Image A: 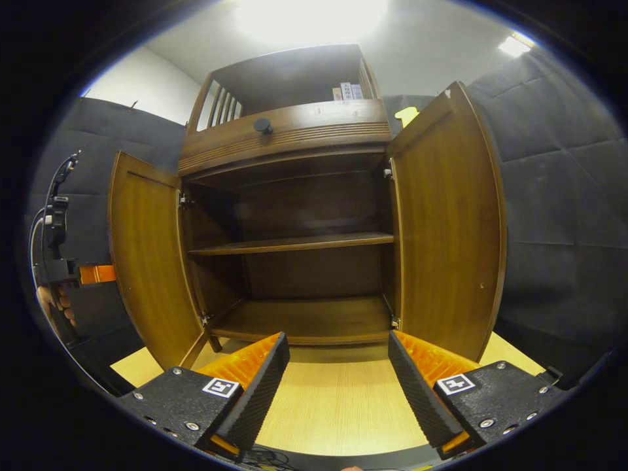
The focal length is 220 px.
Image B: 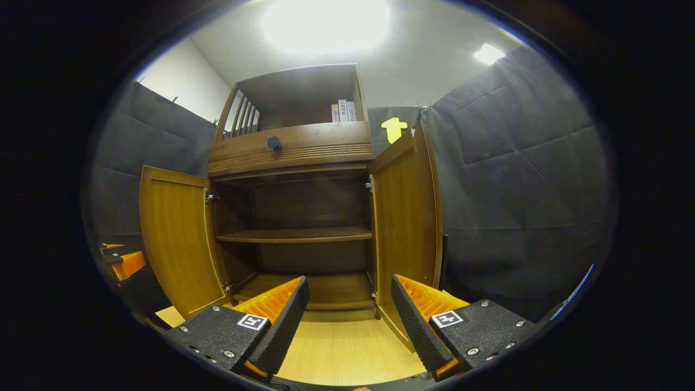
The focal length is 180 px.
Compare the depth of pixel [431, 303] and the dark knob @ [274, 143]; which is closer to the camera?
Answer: pixel [431, 303]
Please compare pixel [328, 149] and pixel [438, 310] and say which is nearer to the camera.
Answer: pixel [438, 310]
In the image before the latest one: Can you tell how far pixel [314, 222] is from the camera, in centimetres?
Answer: 76.1 cm
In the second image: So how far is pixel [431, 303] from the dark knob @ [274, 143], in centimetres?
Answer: 51.4 cm
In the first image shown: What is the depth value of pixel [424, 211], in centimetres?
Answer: 30.7 cm
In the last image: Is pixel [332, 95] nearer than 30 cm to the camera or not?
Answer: no
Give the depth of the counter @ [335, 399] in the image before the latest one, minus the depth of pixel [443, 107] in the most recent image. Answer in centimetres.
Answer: -60.1 cm
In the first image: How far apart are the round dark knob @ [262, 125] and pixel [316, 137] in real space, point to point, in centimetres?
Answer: 12.6 cm
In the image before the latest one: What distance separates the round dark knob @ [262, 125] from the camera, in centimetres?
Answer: 40.2 cm
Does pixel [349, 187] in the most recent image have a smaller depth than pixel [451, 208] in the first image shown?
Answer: no
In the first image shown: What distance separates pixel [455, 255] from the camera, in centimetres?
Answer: 22.0 cm
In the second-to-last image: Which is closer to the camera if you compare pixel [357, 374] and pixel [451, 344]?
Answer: pixel [451, 344]
